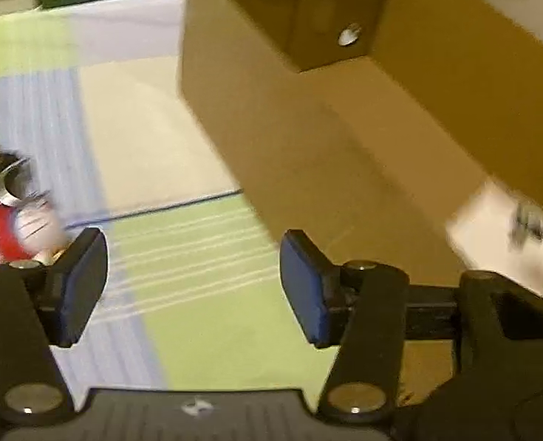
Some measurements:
> Give the pixel coordinates of the cardboard box. Don't guess: give 'none' if it isn't shown.
(490, 97)
> Quick sanity check: the surface at (225, 267) more than 700mm out from the camera? Write 1 for yes and 0 for no.
0
